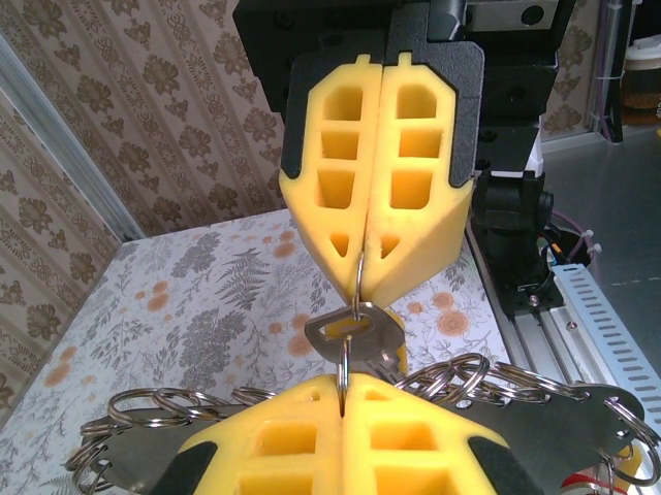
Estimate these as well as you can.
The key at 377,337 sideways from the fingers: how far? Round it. Right by 0.01 metres.
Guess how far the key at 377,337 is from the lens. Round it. Approx. 0.10 metres.
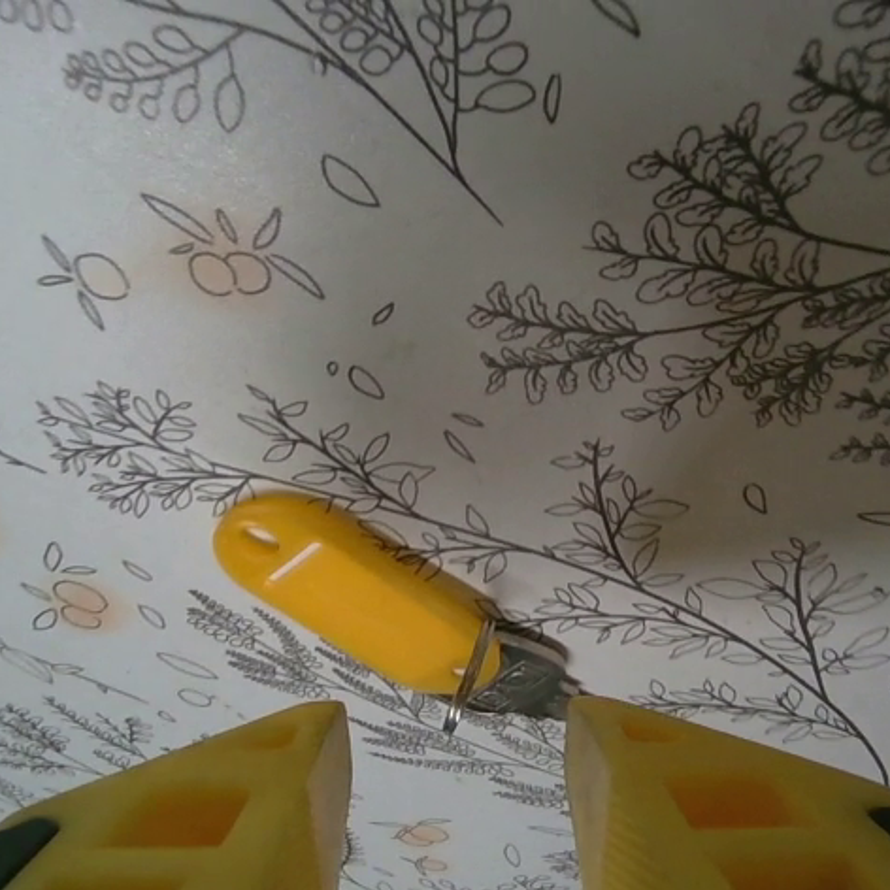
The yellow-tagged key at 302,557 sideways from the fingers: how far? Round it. Left by 0.02 metres.
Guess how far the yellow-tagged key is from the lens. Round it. Approx. 0.10 metres.
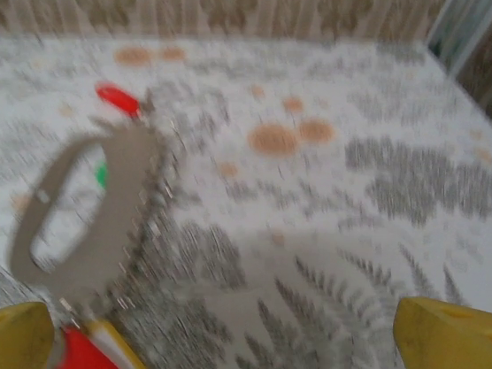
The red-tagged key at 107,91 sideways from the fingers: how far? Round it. Left by 0.10 metres.
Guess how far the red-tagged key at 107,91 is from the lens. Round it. Approx. 0.31 metres.
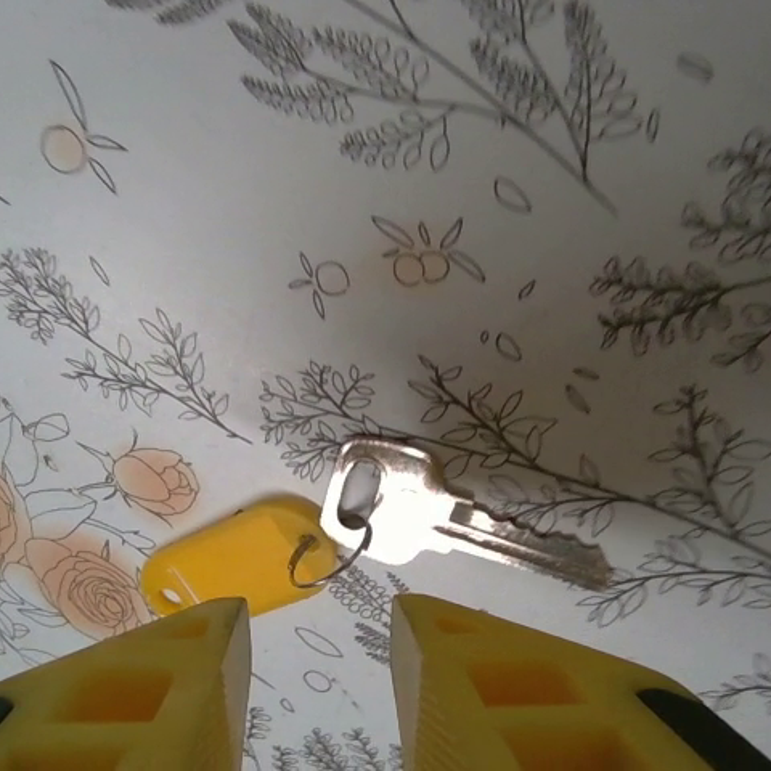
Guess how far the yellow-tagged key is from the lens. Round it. Approx. 0.13 metres.
